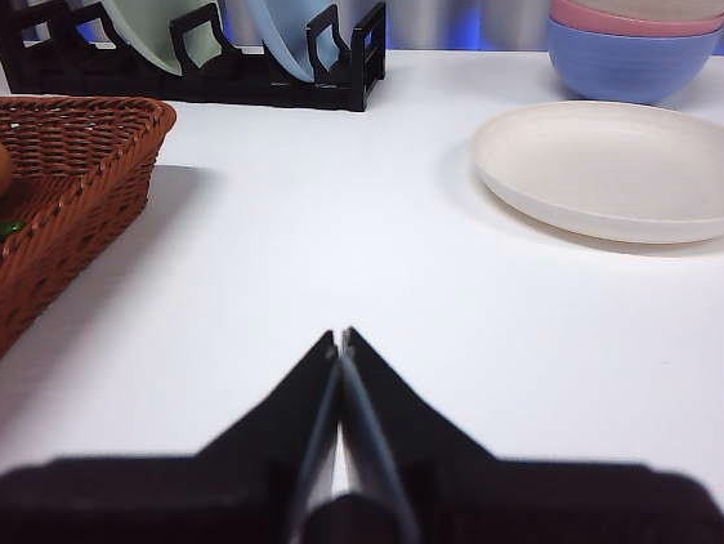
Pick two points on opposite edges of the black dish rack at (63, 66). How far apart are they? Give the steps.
True span ≈ 9.1 cm
Opposite edges: (190, 101), (191, 12)
Span in pixels = √((191 − 190)² + (101 − 12)²) = 89 px
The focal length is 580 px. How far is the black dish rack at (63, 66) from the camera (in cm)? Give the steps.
Depth = focal length × true span ÷ span in pixels = 580 × 9.1 ÷ 89 = 59.3 cm
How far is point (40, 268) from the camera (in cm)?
28.6
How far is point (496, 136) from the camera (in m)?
0.45
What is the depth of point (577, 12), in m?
0.49
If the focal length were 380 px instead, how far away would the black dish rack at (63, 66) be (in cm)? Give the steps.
Depth = focal length × true span ÷ span in pixels = 380 × 9.1 ÷ 89 = 38.9 cm
